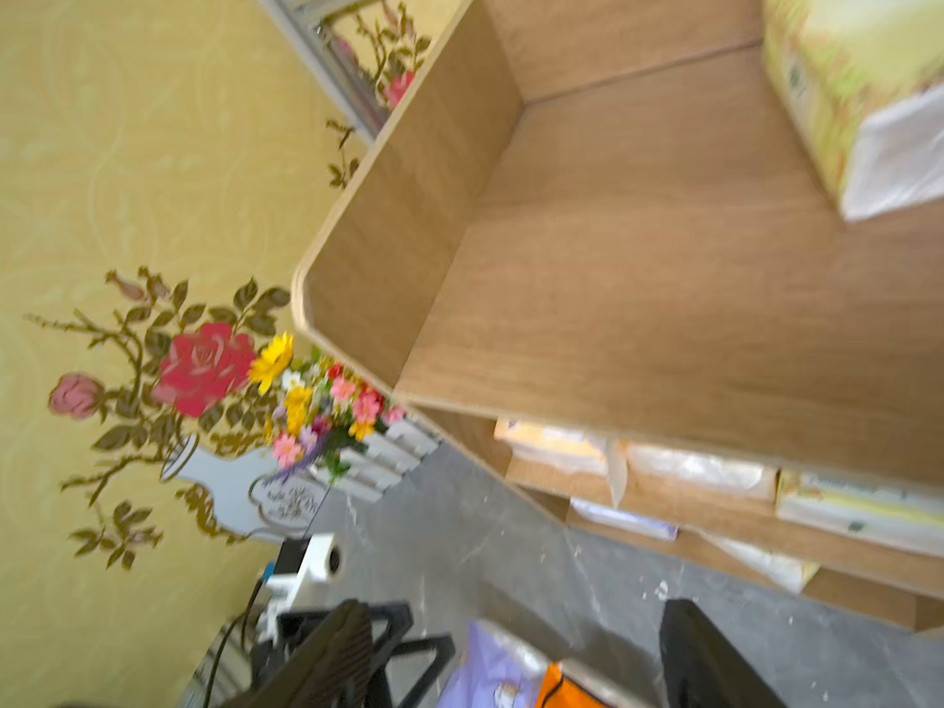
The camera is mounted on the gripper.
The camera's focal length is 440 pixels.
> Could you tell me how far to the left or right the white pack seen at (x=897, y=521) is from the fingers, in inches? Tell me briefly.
My estimate is 7.5 inches right.
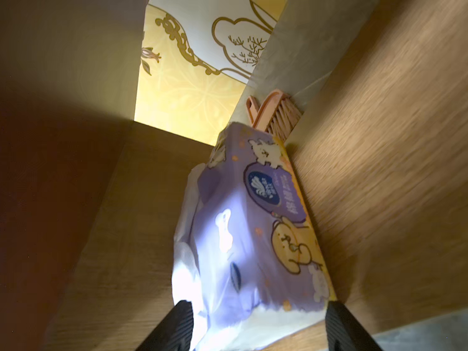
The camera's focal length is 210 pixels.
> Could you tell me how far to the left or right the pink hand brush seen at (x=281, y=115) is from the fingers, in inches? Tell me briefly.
My estimate is 1.1 inches right.
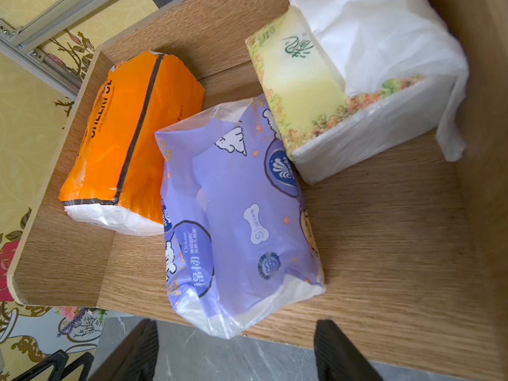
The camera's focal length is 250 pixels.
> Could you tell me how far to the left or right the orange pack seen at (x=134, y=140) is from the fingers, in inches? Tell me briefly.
My estimate is 3.0 inches left.
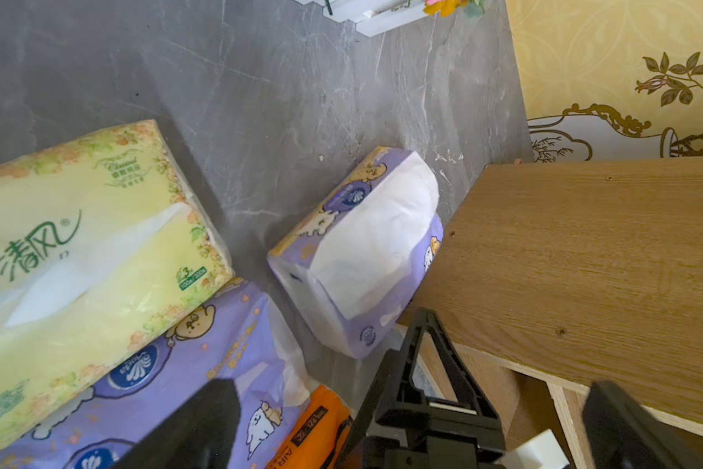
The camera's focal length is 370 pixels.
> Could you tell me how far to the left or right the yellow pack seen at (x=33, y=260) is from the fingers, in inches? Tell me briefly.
My estimate is 5.8 inches left.
